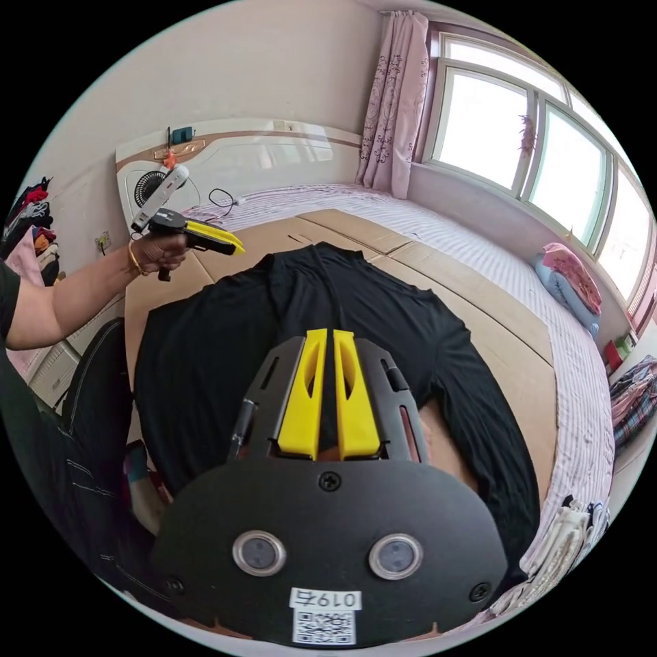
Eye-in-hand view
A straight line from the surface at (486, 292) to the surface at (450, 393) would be 58.2 cm long.
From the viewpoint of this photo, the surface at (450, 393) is 31.7 cm away.
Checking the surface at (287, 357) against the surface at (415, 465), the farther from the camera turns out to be the surface at (287, 357).
